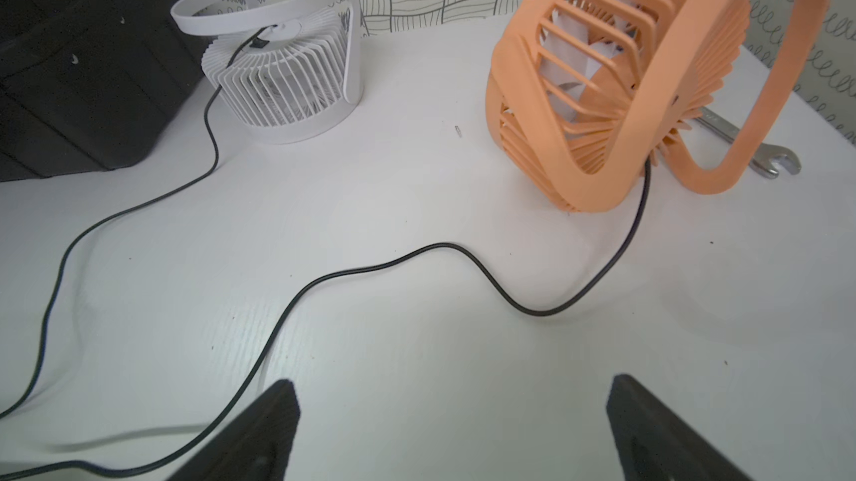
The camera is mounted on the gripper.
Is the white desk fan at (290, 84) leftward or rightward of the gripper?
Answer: Left
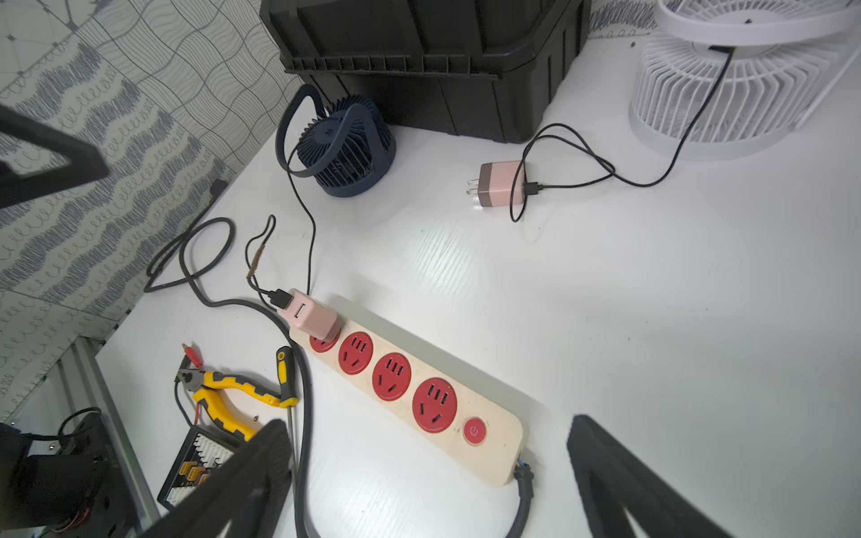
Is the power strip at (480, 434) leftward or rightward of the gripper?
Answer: Right
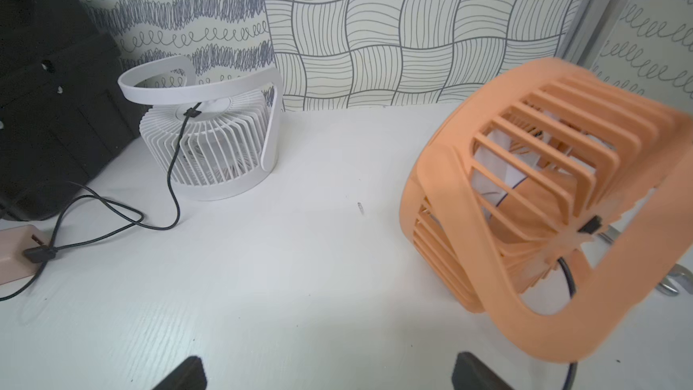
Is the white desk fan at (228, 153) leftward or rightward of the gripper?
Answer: Left
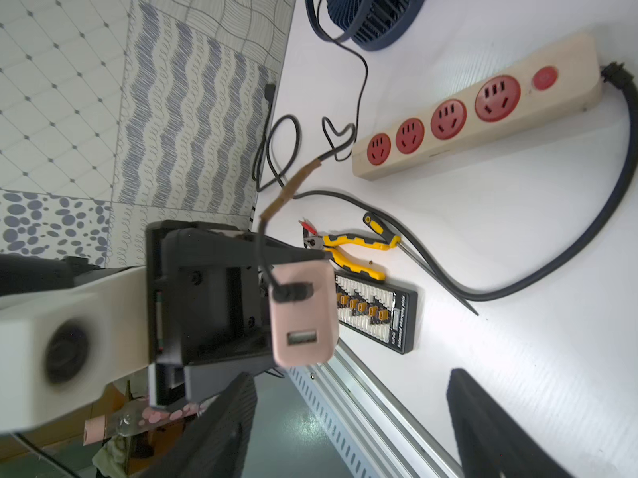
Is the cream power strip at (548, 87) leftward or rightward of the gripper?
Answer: Right
